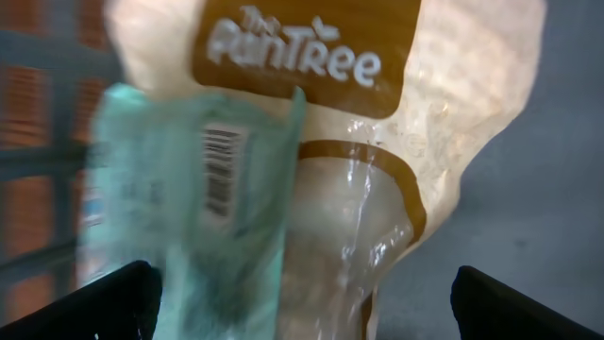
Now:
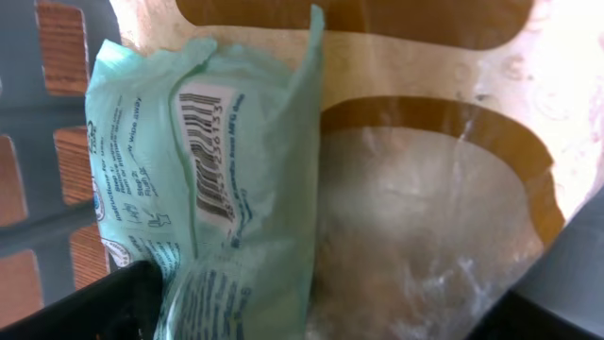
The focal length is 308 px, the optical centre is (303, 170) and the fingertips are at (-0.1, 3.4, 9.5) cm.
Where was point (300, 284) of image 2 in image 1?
[276, 260]
